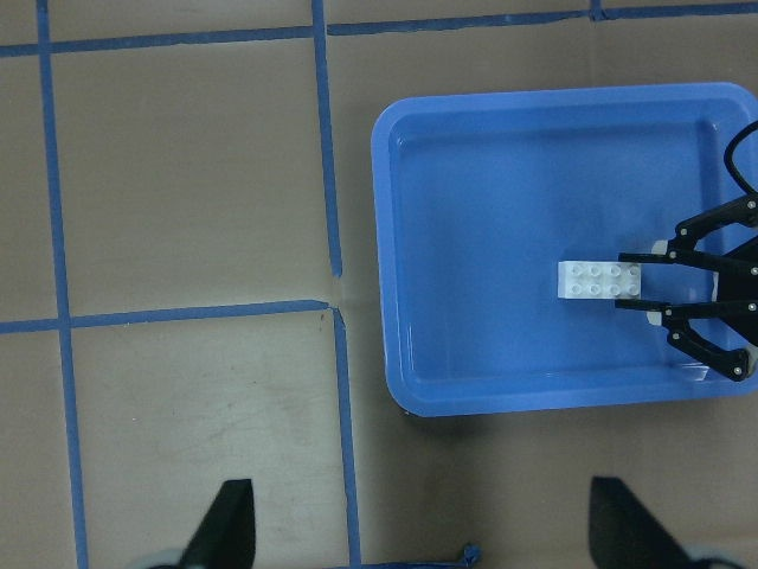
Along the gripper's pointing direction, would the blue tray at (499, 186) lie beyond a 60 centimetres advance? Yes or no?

no

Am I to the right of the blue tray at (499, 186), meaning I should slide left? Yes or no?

no

